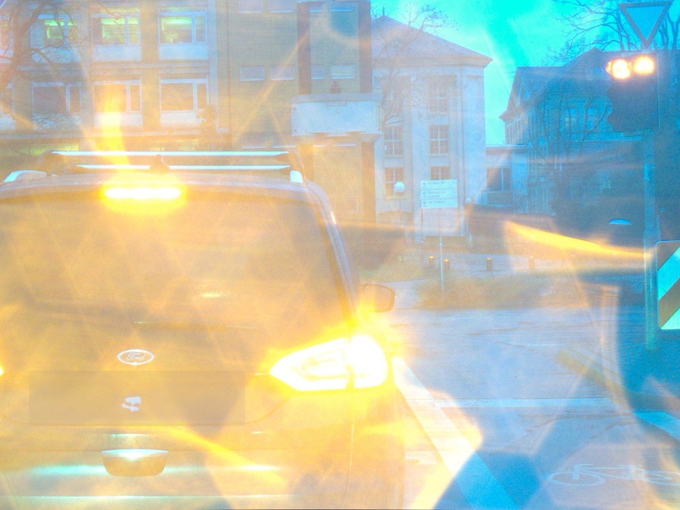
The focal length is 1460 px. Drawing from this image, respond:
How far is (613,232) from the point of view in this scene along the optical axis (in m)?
12.6

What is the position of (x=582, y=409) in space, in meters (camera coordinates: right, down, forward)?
(2.08, 1.33, 12.59)

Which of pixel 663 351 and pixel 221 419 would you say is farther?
pixel 663 351

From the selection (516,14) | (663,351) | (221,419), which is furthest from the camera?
(516,14)

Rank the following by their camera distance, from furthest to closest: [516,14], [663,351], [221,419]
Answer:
1. [516,14]
2. [663,351]
3. [221,419]

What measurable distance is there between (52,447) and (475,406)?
8171mm

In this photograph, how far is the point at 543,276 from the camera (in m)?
12.7

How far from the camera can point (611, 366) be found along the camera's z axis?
12580mm

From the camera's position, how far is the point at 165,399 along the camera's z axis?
4.75m

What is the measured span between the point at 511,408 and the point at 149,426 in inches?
324

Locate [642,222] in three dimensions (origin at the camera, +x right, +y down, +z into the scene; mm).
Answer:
(2594, -277, 12536)

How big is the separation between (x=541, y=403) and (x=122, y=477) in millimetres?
8358

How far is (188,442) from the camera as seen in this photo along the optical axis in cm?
470

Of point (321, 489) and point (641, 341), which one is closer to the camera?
point (321, 489)

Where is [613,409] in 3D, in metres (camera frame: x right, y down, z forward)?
(2.34, 1.31, 12.50)

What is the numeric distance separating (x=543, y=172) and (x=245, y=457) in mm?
8378

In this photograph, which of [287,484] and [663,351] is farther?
[663,351]

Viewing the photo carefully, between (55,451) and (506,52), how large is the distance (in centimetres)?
1171

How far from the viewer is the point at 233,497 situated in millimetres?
4708

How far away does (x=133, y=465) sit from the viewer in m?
4.67

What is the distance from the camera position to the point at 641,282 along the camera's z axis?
12.6 meters

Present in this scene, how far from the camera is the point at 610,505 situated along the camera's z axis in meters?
12.4

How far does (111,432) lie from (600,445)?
27.8 feet
